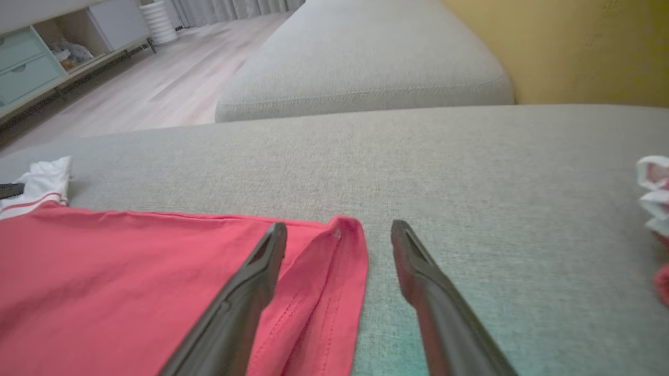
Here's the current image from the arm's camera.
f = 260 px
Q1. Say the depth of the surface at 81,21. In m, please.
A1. Around 1.808 m

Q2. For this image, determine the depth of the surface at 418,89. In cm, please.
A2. Around 41.1 cm

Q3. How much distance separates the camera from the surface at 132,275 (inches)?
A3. Around 6.2 in

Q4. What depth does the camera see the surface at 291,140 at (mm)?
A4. Around 262 mm

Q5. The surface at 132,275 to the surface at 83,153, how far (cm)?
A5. Around 28.3 cm

